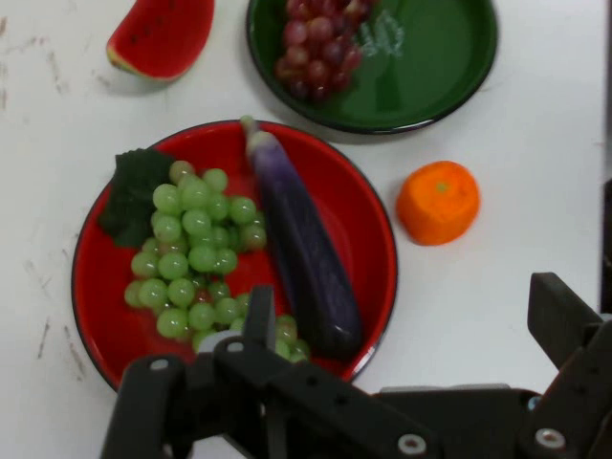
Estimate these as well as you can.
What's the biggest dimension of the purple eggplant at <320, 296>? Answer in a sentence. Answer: That's around 184mm.
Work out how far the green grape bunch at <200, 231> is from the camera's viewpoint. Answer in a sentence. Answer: It's about 404mm away.
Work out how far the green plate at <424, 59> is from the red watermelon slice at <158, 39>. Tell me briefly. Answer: About 231mm apart.
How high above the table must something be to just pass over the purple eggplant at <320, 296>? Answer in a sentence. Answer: It reaches 49mm.
